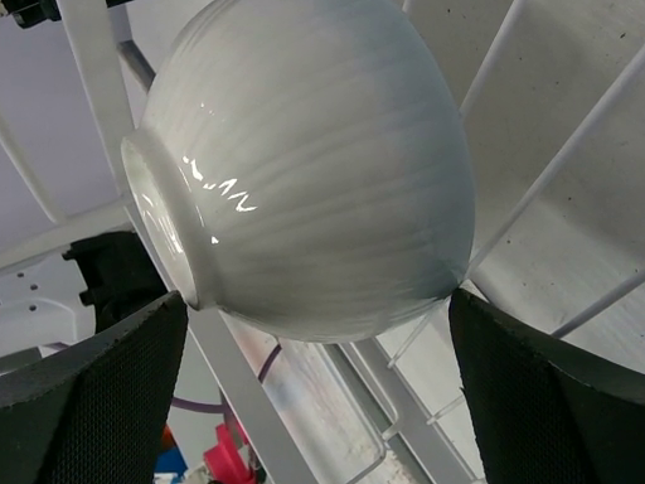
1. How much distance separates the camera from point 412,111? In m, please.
It's 0.10 metres away.
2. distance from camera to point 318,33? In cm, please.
Somewhere near 10 centimetres.
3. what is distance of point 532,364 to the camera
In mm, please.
About 90 millimetres.
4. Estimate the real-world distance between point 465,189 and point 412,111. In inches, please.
~1 inch
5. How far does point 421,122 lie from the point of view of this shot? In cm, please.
It's 10 centimetres away.
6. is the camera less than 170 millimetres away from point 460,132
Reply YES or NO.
YES.
